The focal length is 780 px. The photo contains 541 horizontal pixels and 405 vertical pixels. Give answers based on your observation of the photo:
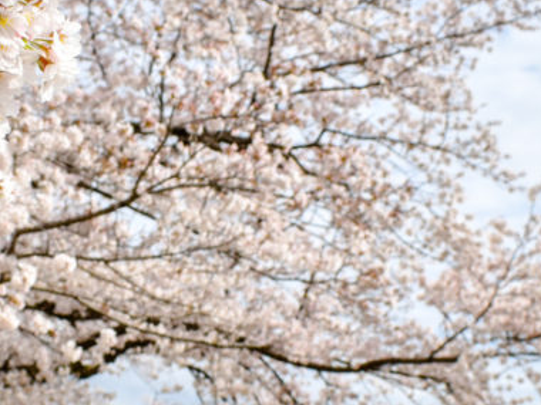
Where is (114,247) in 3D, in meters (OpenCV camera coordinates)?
(-1.75, 0.51, 8.55)

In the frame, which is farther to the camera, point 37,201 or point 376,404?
point 376,404

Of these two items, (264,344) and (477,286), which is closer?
(264,344)

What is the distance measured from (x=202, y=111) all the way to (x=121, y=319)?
1985 mm

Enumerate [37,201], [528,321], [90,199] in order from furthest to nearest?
[528,321] > [90,199] > [37,201]

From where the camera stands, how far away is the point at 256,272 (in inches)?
384

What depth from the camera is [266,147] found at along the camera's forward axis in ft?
26.5

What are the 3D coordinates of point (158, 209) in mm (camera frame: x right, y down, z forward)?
(-1105, 72, 7576)

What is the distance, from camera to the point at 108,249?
853 cm

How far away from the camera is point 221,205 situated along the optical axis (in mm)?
7792

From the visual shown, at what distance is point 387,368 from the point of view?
30.1ft

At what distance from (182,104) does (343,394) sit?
5.70 m

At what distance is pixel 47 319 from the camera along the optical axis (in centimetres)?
892

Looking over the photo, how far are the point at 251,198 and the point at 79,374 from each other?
12.5 ft

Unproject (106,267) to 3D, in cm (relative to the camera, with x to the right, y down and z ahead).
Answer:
(-174, 69, 802)

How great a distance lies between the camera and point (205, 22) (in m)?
8.77

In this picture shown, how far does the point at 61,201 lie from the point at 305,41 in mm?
3336

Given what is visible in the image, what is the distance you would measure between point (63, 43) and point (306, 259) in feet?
26.8

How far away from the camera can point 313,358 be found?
29.9ft

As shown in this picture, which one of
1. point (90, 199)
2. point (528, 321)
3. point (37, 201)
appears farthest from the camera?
point (528, 321)

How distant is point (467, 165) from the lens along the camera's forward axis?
1007 centimetres

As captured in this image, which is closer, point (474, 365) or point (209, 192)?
point (209, 192)

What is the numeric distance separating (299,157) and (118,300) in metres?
2.66
